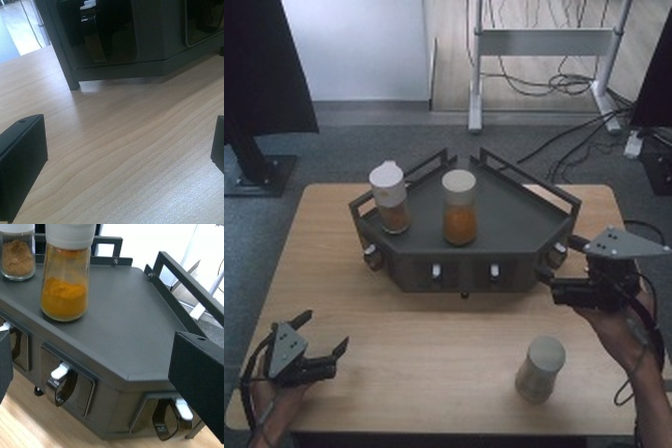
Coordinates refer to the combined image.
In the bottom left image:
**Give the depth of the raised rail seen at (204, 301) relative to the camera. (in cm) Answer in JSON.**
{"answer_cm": 29.3}

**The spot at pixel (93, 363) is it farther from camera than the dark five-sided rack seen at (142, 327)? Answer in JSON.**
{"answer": false}

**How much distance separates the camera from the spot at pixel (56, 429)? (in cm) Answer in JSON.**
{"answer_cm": 30.5}

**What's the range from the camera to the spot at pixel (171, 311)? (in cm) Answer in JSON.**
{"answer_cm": 34.7}

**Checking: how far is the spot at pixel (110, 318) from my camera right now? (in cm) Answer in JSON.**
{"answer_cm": 30.8}

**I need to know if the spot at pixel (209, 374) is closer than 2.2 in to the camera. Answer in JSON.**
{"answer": false}

